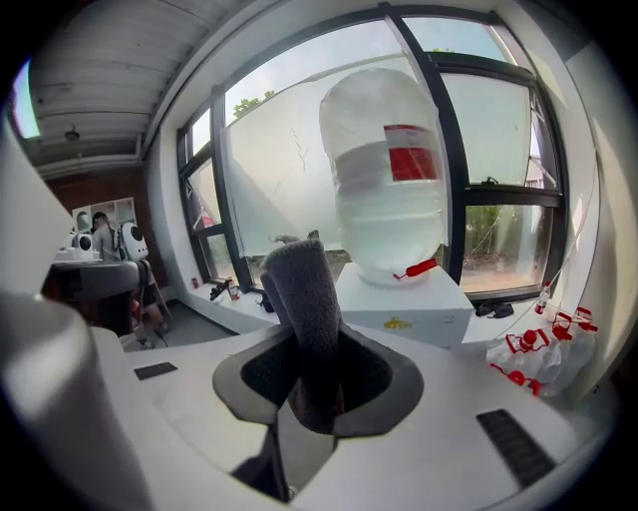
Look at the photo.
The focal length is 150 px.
<question>Using depth, how far is the point at <407, 278> from the cloth seen at <299, 288>? Measure in inches. Roughly is fine. Digits only.</question>
<answer>12</answer>
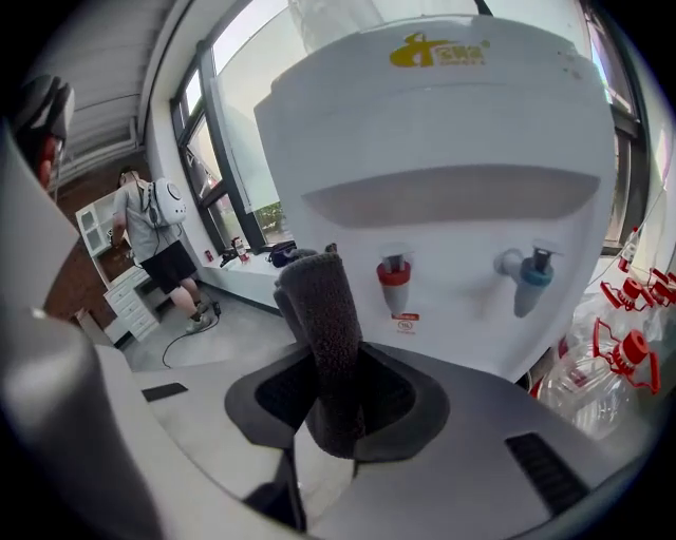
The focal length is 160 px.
<question>Using depth, how far is the point at <238, 317> from the cloth seen at <320, 315>? Measure in inches. Roughly is fine. Digits only.</question>
<answer>60</answer>
